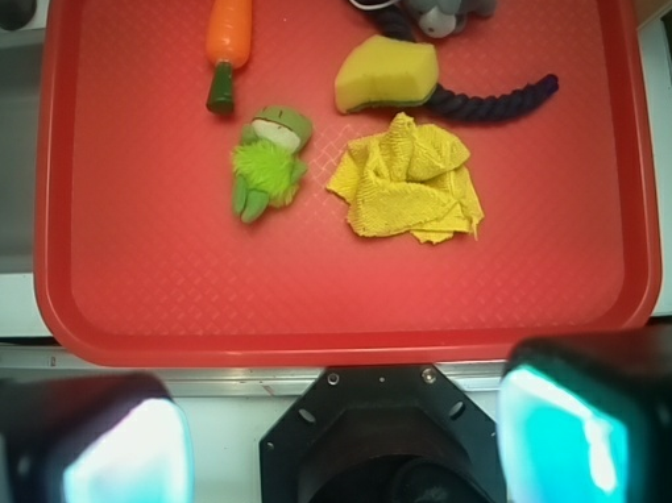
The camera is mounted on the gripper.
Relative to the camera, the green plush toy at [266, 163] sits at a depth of 25.5 cm.
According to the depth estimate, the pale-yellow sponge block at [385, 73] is 24.7 cm from the camera.
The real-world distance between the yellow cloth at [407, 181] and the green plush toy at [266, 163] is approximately 8.6 cm.
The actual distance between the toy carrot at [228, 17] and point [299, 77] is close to 5.7 cm.
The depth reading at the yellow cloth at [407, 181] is 26.6 cm.
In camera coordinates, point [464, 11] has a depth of 26.7 cm.
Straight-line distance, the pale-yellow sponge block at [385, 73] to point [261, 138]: 8.2 cm.
